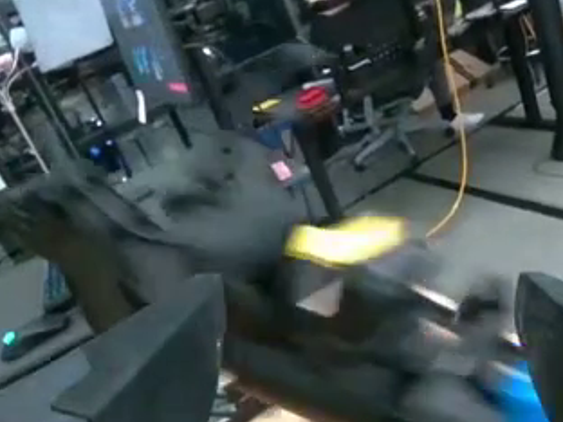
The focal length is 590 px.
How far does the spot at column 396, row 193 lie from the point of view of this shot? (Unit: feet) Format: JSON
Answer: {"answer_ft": 10.7}
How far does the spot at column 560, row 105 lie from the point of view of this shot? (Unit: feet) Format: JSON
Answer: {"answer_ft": 9.2}
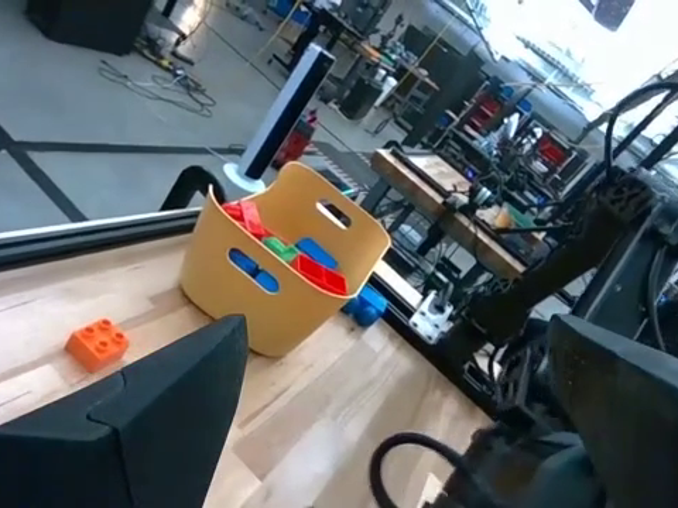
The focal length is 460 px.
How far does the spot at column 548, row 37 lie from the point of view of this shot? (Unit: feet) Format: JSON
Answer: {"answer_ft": 14.8}
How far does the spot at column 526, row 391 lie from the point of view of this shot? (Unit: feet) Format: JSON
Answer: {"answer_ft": 1.0}
